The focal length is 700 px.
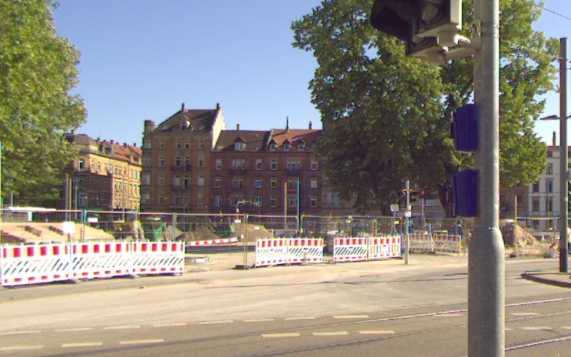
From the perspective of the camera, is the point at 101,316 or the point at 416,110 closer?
the point at 101,316

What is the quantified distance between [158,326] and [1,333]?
6.76 feet

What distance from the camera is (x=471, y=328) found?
9.49m

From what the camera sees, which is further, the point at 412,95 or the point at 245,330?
the point at 412,95

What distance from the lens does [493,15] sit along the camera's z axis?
9.71ft

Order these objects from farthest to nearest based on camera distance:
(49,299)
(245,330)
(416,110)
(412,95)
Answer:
(412,95), (416,110), (49,299), (245,330)

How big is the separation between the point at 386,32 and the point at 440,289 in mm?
12807

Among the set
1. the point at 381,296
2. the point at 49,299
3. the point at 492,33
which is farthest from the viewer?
the point at 49,299

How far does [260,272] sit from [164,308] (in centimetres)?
1105

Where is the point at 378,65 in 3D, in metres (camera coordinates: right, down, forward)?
(6.55, -7.55, 48.78)

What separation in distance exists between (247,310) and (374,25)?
933 centimetres

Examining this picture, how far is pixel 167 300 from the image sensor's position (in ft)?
45.2

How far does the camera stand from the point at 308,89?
5748 centimetres

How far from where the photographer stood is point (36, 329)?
10.4 m

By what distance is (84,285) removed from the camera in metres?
18.2

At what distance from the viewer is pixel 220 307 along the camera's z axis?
12.4 metres

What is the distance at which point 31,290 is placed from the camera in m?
16.7

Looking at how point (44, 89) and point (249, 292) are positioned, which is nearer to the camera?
point (249, 292)

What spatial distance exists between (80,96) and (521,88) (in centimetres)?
3252

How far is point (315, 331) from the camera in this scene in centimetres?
954

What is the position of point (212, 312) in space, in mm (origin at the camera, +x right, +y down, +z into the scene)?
(-1176, 2126, 11826)

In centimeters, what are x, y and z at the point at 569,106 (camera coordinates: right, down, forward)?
(894, -219, 2129)

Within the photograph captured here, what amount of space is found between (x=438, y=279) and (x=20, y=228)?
53.9 m
